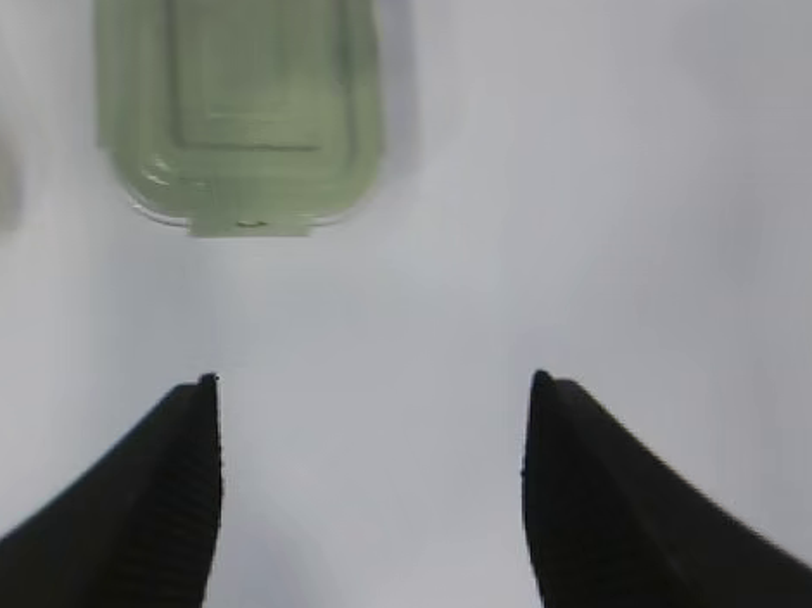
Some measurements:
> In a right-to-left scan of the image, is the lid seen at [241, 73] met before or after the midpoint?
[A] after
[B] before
[A] after
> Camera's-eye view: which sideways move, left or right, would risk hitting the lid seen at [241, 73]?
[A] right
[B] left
[B] left
